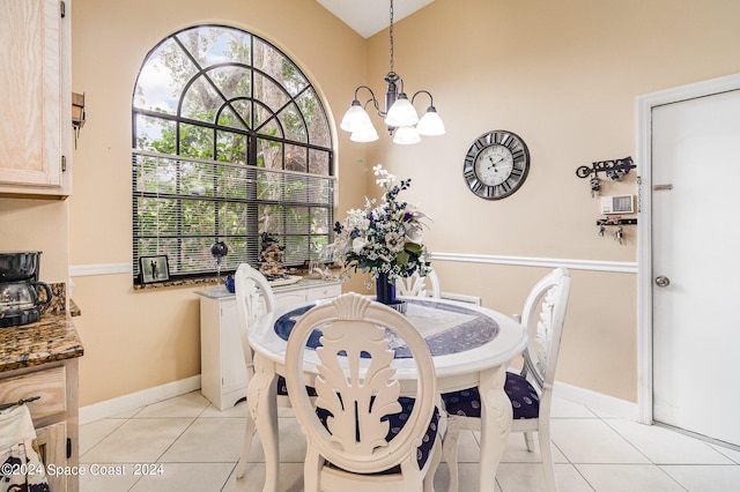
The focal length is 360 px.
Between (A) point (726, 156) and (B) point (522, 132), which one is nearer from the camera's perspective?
(A) point (726, 156)

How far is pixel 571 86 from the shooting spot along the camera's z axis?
8.69 ft

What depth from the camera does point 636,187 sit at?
235cm

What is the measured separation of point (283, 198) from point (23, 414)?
2.66 metres

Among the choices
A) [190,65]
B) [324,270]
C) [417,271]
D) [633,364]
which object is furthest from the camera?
[324,270]

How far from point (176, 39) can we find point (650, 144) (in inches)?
136

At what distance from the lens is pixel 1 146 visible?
4.38ft

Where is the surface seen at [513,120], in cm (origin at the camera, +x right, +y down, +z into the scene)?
(117, -102, 296)

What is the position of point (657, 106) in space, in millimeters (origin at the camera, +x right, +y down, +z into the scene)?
(1822, -883, 2303)

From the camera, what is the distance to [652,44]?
229 centimetres

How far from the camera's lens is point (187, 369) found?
283 centimetres

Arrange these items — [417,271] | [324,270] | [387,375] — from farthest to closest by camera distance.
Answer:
[324,270]
[417,271]
[387,375]

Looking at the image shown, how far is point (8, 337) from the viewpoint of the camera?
1244 millimetres

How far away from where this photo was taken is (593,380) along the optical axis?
2582 millimetres

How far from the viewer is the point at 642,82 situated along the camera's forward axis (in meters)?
2.34

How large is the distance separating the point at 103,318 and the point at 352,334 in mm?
2217

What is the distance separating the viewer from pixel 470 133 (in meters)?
3.26

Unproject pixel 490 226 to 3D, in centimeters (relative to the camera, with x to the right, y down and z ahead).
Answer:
(104, -16, 313)

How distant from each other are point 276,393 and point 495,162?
2.49 meters

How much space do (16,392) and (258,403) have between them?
73 centimetres

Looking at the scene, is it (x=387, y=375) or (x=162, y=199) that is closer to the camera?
(x=387, y=375)

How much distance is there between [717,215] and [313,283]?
2798 millimetres

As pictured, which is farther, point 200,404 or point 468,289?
point 468,289
